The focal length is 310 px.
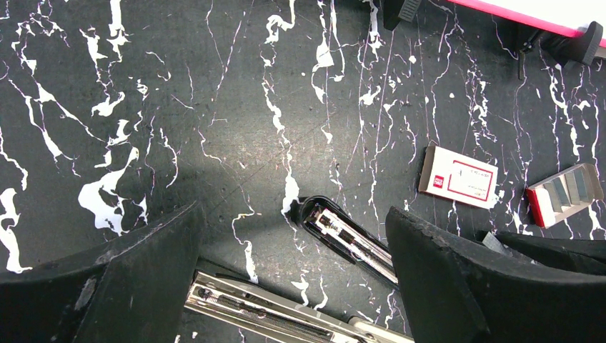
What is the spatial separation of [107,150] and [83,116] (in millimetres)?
26

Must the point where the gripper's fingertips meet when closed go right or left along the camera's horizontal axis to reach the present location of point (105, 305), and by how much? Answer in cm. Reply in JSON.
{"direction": "left", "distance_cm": 4.5}

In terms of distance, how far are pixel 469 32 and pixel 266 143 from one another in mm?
214

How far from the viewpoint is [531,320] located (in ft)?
0.19

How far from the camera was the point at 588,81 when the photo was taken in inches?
12.44

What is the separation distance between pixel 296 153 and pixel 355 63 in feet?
0.29

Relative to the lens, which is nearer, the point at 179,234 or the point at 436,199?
the point at 179,234

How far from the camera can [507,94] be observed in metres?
0.29

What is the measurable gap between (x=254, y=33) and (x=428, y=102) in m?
0.15

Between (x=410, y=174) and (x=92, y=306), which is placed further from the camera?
(x=410, y=174)

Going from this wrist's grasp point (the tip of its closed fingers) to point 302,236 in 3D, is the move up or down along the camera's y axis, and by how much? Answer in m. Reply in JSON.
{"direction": "down", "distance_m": 0.030}

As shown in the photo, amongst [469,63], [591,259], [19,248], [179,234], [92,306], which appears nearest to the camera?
[92,306]

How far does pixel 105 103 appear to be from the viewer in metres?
0.20

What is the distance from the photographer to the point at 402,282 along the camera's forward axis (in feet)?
0.41

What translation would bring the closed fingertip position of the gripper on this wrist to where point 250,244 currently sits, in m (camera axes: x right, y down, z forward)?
(-0.032, 0.033, 0.075)

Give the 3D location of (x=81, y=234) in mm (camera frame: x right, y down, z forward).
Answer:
(-138, 39, 196)

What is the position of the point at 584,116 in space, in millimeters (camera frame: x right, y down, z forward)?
(295, -59, 314)

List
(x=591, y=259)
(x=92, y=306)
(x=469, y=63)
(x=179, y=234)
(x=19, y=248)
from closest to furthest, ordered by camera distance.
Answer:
(x=92, y=306) < (x=179, y=234) < (x=19, y=248) < (x=591, y=259) < (x=469, y=63)

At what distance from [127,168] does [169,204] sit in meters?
0.04

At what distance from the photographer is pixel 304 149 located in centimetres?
23.5

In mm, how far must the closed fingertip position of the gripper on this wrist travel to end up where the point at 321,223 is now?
68

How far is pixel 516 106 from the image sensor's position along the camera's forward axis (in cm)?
29.1

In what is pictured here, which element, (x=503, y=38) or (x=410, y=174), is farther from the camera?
(x=503, y=38)

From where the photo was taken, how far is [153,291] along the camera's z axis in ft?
0.33

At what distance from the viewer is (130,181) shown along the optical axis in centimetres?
20.4

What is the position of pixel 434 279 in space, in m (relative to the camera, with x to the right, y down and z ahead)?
(0.043, 0.033, 0.096)
